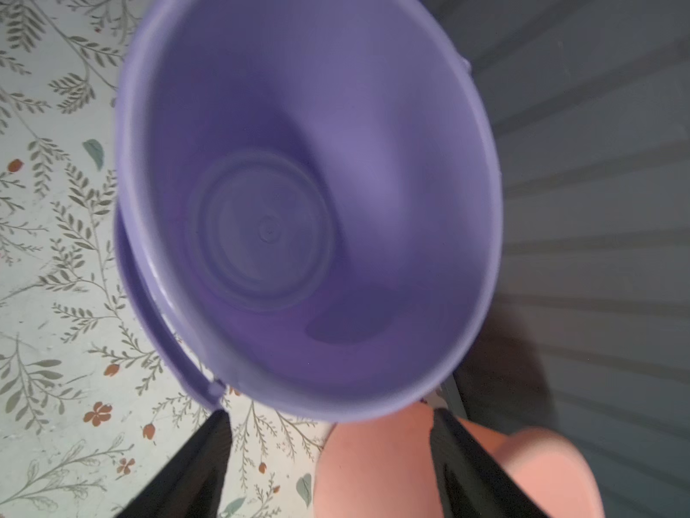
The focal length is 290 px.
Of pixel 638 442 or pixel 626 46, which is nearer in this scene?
pixel 626 46

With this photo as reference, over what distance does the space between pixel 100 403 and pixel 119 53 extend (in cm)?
26.6

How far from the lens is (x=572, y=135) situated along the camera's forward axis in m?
0.24

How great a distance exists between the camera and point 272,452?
285mm

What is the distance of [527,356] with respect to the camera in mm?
352

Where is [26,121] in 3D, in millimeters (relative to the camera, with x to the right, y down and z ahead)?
(-233, -94, 198)

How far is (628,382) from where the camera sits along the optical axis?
28.0cm

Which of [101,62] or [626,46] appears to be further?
[101,62]

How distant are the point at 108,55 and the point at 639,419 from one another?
0.56m

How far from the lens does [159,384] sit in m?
0.24

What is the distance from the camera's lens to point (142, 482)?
0.23 metres

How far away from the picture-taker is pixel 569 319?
297 millimetres

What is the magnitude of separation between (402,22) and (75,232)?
262mm

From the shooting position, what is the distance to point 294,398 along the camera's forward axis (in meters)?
0.11

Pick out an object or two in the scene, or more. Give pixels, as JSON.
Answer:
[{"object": "lilac plastic bucket", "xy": [408, 179]}]

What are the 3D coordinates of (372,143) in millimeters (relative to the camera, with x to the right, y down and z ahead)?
(20, -80, 218)

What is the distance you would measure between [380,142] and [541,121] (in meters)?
0.14

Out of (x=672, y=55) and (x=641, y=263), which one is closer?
(x=672, y=55)
